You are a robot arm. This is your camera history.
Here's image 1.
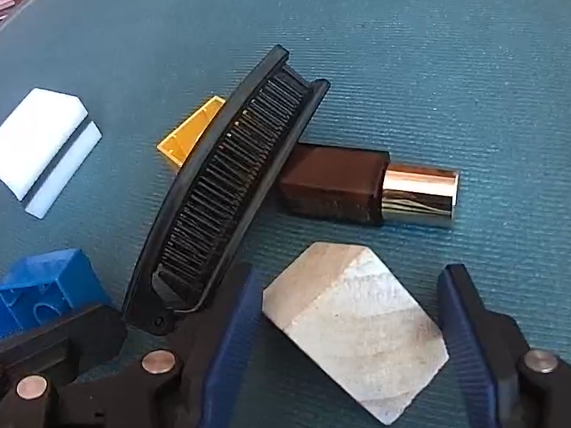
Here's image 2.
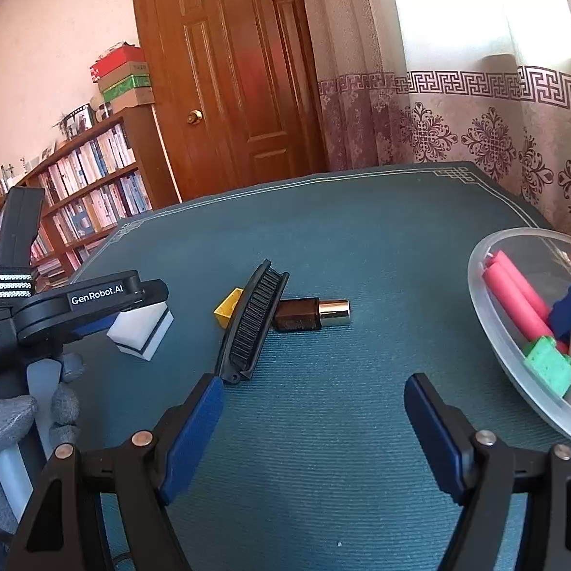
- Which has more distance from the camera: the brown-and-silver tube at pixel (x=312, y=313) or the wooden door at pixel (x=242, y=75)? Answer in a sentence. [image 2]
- Ranking the wooden door at pixel (x=242, y=75) and the brown-and-silver tube at pixel (x=312, y=313) by depth, the farther comes out as the wooden door.
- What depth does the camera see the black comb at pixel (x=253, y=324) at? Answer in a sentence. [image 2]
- In camera coordinates, the black comb at pixel (x=253, y=324) has a depth of 214mm.
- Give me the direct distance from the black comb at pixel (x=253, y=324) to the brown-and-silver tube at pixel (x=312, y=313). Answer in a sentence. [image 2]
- Measured point to point, the black comb at pixel (x=253, y=324) and the brown-and-silver tube at pixel (x=312, y=313) are 44mm apart.
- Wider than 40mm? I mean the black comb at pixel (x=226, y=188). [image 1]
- no
